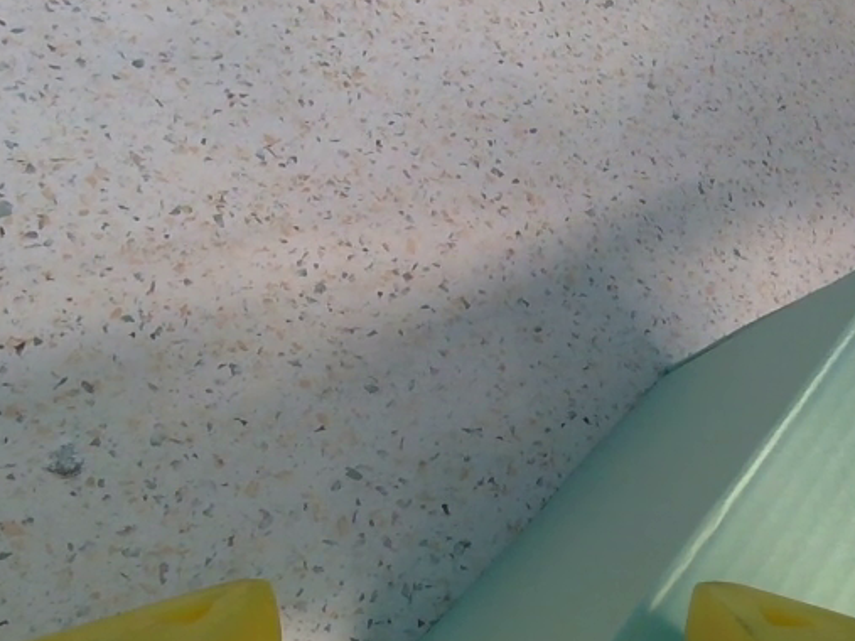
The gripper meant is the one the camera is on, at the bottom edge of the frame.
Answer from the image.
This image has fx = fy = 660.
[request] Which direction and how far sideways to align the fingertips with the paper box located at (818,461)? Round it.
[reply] Right 0.06 m.
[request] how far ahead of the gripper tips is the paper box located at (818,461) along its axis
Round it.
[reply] About 0.03 m.
